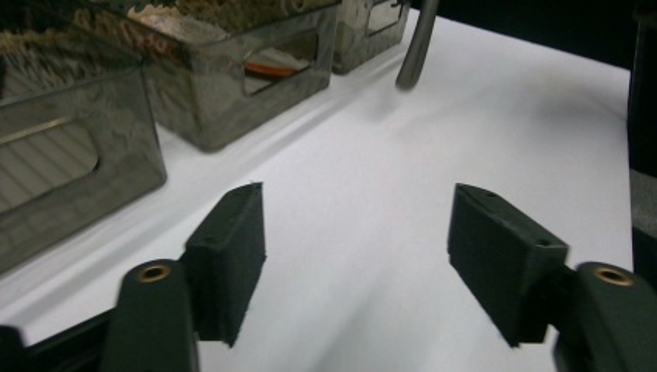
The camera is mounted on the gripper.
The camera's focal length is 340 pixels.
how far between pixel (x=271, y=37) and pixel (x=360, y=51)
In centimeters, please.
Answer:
approximately 15.2 cm
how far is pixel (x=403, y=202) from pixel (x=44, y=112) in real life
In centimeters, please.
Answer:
approximately 19.1 cm
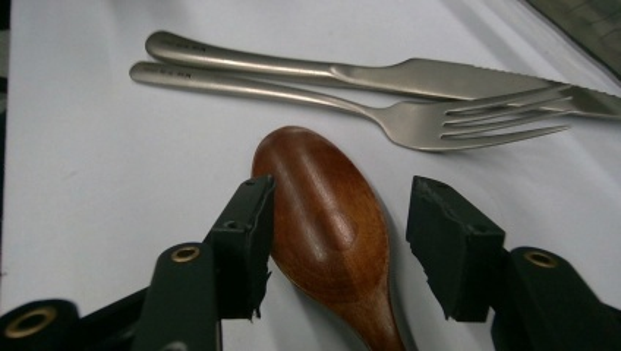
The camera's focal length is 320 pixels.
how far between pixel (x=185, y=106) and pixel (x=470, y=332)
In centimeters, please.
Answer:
approximately 15.0 cm
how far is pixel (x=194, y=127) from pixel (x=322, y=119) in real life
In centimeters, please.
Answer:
approximately 6.0 cm
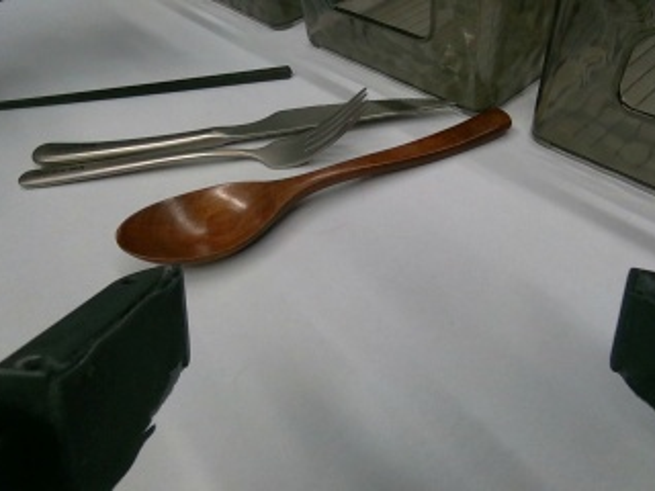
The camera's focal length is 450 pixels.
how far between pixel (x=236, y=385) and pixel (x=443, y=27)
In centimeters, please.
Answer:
approximately 18.0 cm
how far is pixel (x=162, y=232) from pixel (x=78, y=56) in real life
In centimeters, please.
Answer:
approximately 24.9 cm
